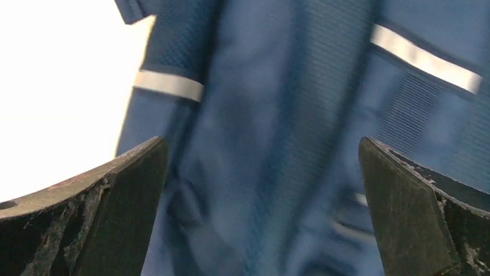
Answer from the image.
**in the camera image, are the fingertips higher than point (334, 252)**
yes

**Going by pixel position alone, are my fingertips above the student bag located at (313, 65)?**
no

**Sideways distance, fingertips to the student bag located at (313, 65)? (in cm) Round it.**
right 3

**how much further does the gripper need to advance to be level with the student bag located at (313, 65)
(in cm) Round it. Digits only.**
5

